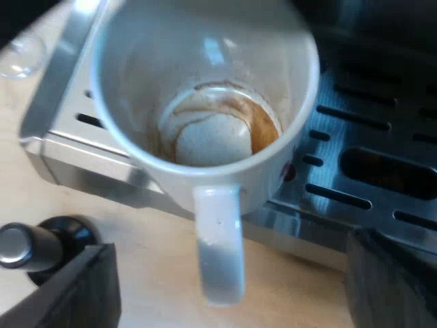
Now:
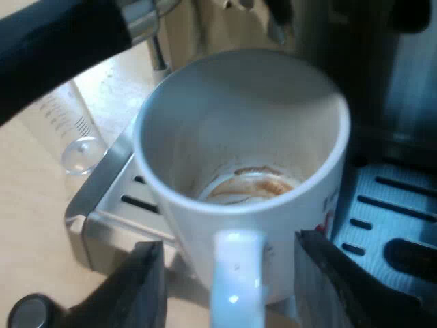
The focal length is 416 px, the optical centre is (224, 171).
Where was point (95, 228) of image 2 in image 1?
[54, 150]
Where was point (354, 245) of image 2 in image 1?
[314, 157]
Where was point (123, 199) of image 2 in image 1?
[79, 117]
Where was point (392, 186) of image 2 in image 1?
[350, 95]
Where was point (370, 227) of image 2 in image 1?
[328, 138]
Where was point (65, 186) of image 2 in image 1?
[6, 92]
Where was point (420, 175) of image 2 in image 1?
[376, 82]
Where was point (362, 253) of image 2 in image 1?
[321, 164]
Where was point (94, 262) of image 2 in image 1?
[59, 178]
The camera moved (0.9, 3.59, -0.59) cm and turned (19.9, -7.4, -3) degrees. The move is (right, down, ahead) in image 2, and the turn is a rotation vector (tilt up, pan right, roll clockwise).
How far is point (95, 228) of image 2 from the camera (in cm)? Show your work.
Same point in image 1: (54, 150)
Lens distortion: small
Without the rotation = (54, 150) rotated by (-19.9, 7.4, 3) degrees = (106, 288)
Shift in y = 288 - 228 = 60 px
Pixels from centre = 288 - 171 = 117 px
Depth = (focal length * move down - pixels from centre * move ahead) / shift = (416 * 3.59 - 117 * (-0.59)) / 60 = (1493.44 - (-69.03)) / 60 = 1562.47 / 60 = 26.0 cm
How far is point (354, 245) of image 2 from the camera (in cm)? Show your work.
Same point in image 1: (314, 157)
Lens distortion: small
Without the rotation = (314, 157) rotated by (-19.9, 7.4, 3) degrees = (376, 315)
Shift in y = 315 - 245 = 70 px
Pixels from centre = 315 - 171 = 144 px
Depth = (focal length * move down - pixels from centre * move ahead) / shift = (416 * 3.59 - 144 * (-0.59)) / 70 = (1493.44 - (-84.96)) / 70 = 1578.4 / 70 = 22.5 cm
